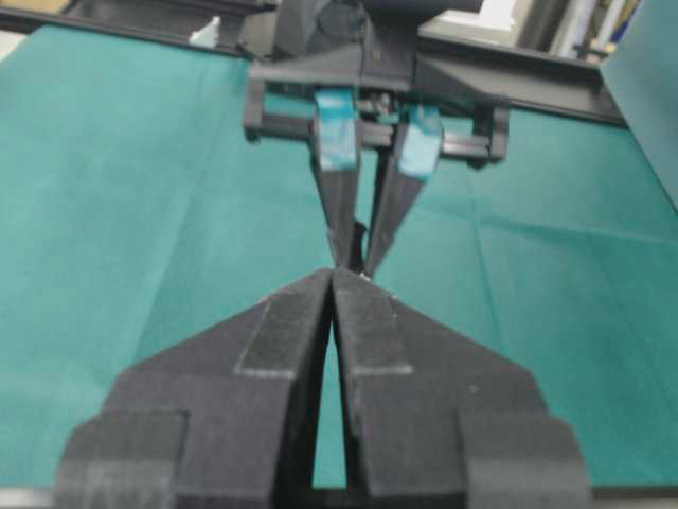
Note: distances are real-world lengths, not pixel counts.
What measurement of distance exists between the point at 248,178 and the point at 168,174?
0.222ft

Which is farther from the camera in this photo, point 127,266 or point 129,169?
point 129,169

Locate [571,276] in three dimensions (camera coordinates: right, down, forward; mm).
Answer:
(199, 10, 578)

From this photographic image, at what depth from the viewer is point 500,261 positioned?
0.576m

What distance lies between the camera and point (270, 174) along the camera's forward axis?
614mm

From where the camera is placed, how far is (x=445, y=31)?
1.218 m

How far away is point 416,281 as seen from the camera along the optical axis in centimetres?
53.3

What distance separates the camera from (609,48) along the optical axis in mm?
2396

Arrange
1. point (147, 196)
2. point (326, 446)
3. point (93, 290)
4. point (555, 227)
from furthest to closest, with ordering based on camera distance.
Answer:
point (555, 227), point (147, 196), point (93, 290), point (326, 446)

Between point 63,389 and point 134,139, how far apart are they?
290mm

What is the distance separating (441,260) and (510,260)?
6.4 cm

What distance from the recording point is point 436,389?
7.8 centimetres

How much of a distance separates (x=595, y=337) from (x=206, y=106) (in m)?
0.426

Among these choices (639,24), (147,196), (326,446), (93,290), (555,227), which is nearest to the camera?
(326,446)

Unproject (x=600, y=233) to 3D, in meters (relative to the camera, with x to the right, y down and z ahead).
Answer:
(0.247, -0.028, 0.639)

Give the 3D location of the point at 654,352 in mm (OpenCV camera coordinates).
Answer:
(242, 67, 520)

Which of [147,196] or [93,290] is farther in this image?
[147,196]

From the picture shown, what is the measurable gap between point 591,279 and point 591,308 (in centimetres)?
3.9

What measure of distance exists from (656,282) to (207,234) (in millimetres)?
383

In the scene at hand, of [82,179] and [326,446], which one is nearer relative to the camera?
[326,446]

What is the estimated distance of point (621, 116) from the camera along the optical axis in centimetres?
85.1

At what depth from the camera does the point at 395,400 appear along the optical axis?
0.251 ft

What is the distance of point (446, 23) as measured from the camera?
3.971 feet
